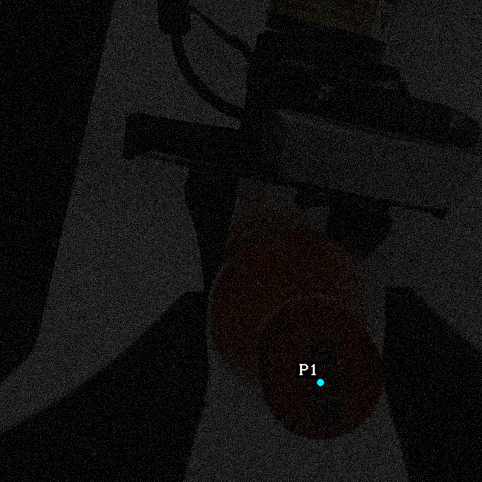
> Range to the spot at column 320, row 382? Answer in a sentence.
The spot at column 320, row 382 lies at roughly 11.8 centimetres from the camera.
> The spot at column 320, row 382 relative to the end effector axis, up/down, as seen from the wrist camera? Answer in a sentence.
Viewed through the wrist-mounted camera, the spot at column 320, row 382 is displaced vertically from the gripper's boresight by 1.0 centimetres down.
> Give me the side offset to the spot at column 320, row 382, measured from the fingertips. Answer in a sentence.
The lateral offset of the spot at column 320, row 382 from the gripper fingertips is 0.5 centimetres to the right.
